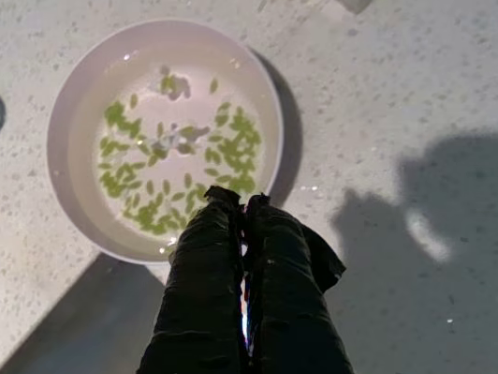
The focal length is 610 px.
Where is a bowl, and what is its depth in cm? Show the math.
Location: (166, 122)
Opposite edges: (59, 202), (261, 64)
Span in pixels = √((261 - 59)² + (202 - 64)²) = 245 px
Physical span ≈ 12.3 cm
Depth = focal length · physical span / span in pixels = 610 · 12.3 / 245 = 30.6 cm
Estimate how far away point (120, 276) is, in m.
0.40
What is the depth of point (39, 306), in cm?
36.5
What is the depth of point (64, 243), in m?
0.36
